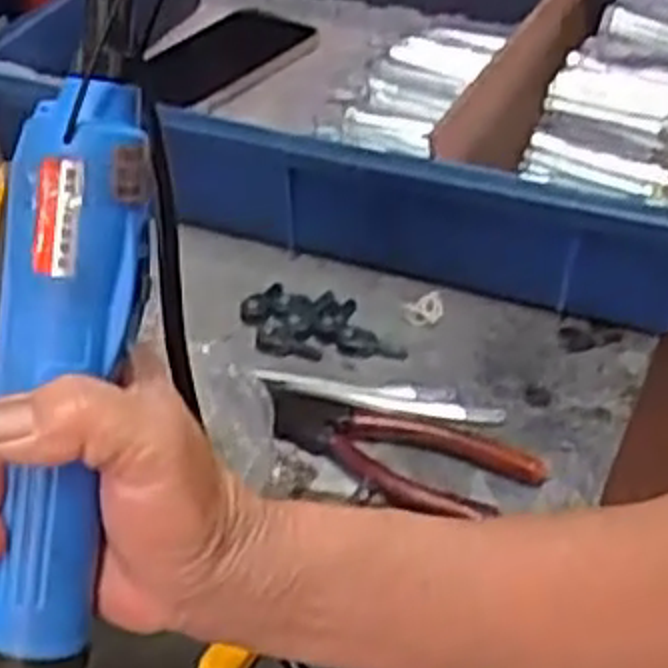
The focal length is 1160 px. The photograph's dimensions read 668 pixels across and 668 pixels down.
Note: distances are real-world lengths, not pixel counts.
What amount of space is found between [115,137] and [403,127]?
39.8 centimetres

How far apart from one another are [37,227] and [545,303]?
0.331 metres

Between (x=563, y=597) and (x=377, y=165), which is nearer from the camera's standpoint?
(x=563, y=597)

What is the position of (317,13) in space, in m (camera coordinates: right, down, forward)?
(-0.013, -0.215, 0.803)

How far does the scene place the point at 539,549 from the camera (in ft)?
1.204

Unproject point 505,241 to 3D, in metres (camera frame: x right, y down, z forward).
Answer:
(0.080, -0.043, 0.565)

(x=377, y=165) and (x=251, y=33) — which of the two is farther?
(x=251, y=33)

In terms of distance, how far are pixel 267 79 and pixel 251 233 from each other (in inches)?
6.10

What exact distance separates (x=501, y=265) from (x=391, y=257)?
5.9 cm

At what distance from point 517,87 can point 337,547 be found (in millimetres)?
359

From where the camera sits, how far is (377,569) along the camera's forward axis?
0.353m

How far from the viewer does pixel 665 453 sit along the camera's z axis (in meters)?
0.517

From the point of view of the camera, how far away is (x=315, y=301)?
0.589m

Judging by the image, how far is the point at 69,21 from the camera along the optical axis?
2.249 feet

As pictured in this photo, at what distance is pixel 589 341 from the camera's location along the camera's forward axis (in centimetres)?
57.2

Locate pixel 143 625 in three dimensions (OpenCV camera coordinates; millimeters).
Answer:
(-58, 88, 344)

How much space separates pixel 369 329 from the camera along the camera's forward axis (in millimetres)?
581

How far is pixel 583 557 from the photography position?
367mm

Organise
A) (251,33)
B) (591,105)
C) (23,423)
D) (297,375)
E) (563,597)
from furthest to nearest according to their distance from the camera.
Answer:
(251,33), (591,105), (297,375), (563,597), (23,423)

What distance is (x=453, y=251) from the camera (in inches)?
23.01

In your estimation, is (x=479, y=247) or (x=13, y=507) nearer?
(x=13, y=507)

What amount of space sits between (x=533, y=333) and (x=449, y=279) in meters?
0.052

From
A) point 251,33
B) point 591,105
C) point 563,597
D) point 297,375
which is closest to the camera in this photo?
point 563,597
